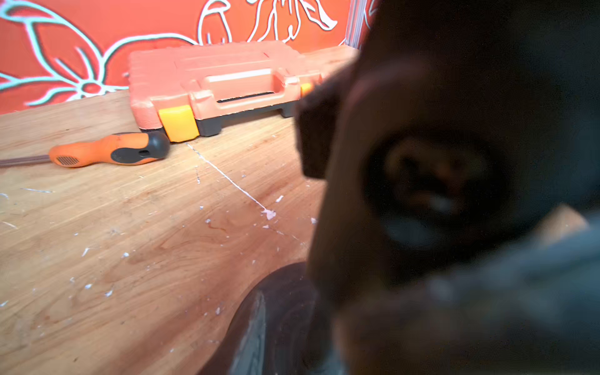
Query: Align with the orange tool case located at x=192, y=85: left or right?
Result: left
Query: Measured only along the gripper's pointing direction, how far away from the fingertips is the orange tool case located at x=192, y=85 (millimetres)?
Result: 224
Query: In the image, to point at the orange tool case located at x=192, y=85, up or down for the end effector?
Result: up
Query: Work out how far the orange screwdriver located at x=126, y=149 is from the camera's viewpoint. Report lengths in millimetres.
Result: 223
Query: Estimate the sideways and vertical offset of the orange screwdriver located at x=126, y=149 from the gripper's line of sight. Report lengths in millimetres. Count right and down as positive.
Result: [-188, -16]
